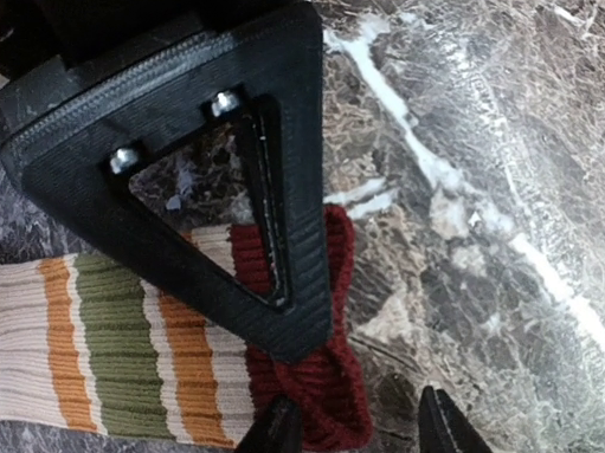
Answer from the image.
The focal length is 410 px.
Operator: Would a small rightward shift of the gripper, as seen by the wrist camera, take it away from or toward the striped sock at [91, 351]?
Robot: away from
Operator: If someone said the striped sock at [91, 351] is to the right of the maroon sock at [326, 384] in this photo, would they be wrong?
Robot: yes
